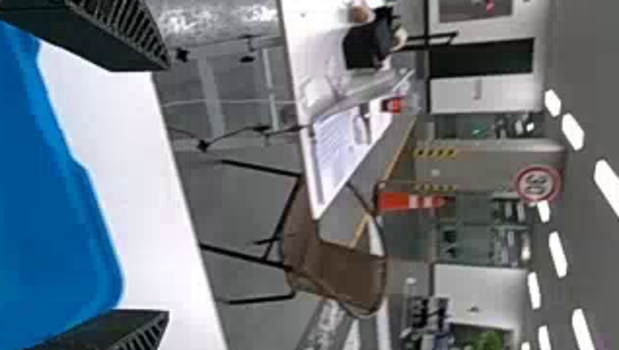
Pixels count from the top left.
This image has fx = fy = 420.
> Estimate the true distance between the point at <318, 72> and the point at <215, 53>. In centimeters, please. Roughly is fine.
The distance is about 29 centimeters.
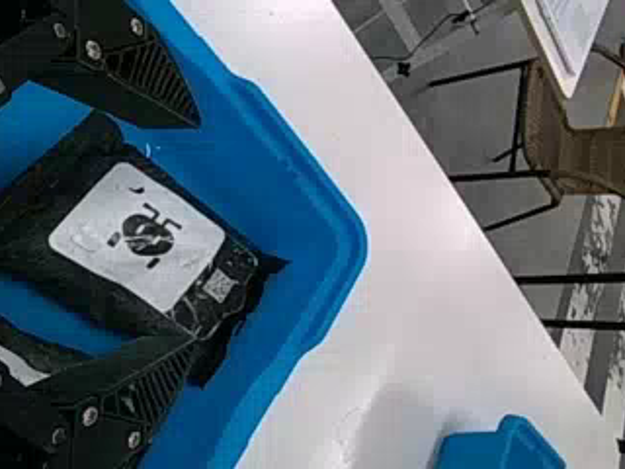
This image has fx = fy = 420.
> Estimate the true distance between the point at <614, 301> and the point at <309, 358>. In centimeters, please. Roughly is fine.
The distance is about 343 centimeters.
